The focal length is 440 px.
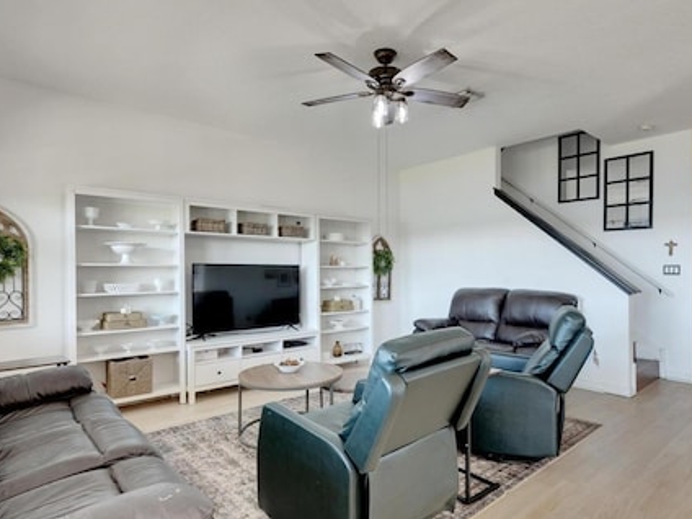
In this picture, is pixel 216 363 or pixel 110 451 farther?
pixel 216 363

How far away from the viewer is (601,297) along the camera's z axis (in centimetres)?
459

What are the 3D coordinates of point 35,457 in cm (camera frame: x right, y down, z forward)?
(-136, 88, 206)

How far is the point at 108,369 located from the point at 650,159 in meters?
6.14

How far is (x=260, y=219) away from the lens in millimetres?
5306

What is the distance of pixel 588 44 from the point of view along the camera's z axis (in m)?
2.93

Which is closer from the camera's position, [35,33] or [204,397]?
[35,33]

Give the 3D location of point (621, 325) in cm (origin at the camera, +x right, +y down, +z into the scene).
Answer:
(288, 69, 438)

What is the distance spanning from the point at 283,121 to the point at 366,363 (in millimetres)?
3186

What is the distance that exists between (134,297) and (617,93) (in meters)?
4.85

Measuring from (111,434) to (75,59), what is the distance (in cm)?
274

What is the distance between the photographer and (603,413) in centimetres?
370

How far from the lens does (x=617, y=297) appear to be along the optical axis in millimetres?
4442

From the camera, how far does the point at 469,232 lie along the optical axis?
19.3 feet

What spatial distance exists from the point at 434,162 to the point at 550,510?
4910 mm

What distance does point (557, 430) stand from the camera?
2.77 meters

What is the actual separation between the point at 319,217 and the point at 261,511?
3.62m

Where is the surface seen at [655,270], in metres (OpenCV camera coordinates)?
(3.64, 0.13, 4.91)

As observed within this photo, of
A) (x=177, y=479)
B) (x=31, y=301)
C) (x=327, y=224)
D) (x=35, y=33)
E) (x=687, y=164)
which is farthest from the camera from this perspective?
(x=327, y=224)

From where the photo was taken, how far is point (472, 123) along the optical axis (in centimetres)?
469

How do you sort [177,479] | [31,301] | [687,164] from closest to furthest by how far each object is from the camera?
1. [177,479]
2. [31,301]
3. [687,164]

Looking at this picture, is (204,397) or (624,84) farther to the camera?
(204,397)

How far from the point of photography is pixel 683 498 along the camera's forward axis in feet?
7.50
